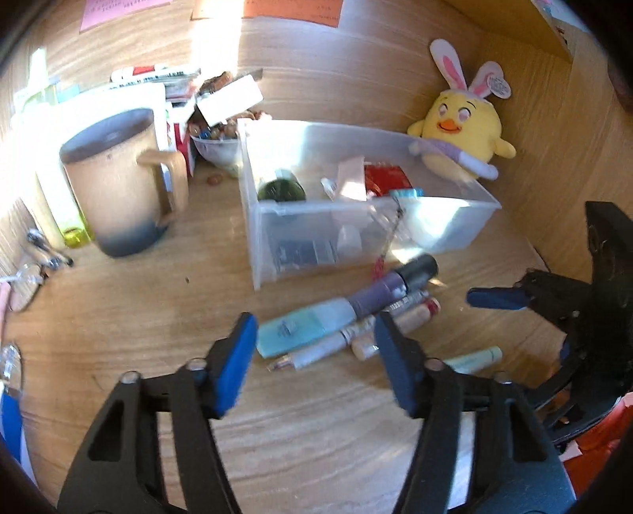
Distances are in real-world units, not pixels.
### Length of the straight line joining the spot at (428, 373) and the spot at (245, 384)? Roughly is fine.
Best guess: 0.11 metres.

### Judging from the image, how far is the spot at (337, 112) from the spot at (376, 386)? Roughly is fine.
Around 0.39 metres, point to point.

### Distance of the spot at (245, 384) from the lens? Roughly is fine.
The camera is 0.13 metres from the spot at (245, 384).

